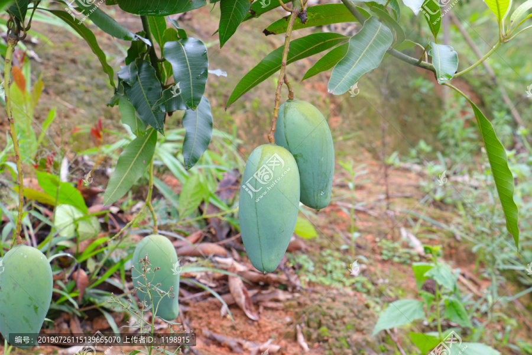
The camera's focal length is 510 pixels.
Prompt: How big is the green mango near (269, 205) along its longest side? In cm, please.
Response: 13.3

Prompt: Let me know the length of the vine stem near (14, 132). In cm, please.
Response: 23.3

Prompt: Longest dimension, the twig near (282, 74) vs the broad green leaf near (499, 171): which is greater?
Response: broad green leaf

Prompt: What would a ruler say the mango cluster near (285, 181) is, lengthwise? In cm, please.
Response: 18.4

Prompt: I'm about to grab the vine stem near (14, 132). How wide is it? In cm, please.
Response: 0.6

